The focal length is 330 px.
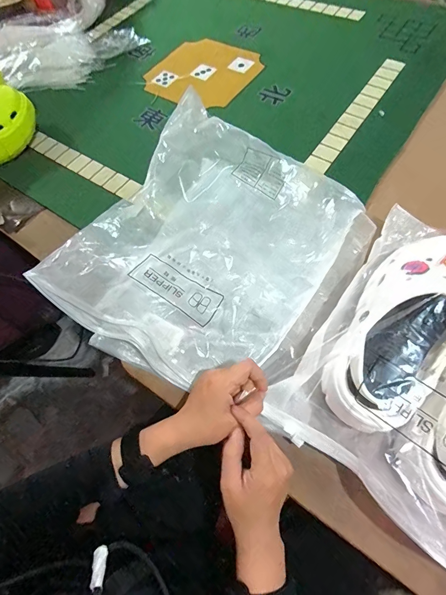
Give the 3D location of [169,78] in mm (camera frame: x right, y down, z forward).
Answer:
(-109, -448, 674)

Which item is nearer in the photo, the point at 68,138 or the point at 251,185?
the point at 251,185

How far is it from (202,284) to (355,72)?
1.726 feet

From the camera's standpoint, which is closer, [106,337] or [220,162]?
[106,337]

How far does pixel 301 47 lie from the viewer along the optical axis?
2.223 ft

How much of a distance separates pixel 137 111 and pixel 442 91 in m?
0.579

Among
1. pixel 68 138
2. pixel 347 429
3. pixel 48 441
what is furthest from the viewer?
pixel 48 441

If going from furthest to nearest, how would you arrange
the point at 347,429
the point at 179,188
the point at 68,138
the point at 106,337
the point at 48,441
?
the point at 48,441, the point at 68,138, the point at 179,188, the point at 106,337, the point at 347,429

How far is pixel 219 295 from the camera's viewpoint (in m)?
0.432

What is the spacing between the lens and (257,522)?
0.317 metres

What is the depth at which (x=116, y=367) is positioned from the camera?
107.8cm

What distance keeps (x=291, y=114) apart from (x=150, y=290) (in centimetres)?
42.7

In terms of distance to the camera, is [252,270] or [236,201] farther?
[236,201]

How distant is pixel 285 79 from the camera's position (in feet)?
2.094

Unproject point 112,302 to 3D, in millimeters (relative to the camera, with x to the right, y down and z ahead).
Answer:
(-143, 7, 425)

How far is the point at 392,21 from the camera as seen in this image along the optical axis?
686mm

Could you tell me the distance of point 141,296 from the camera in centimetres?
41.4

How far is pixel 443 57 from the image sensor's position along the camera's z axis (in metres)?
0.630

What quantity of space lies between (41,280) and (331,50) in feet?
2.296

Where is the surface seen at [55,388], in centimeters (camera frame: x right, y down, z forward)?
(-53.9, 29.4, 105.9)

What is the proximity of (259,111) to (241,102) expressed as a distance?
44mm

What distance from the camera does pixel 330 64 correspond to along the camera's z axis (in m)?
0.645

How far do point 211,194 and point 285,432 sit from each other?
33.8cm
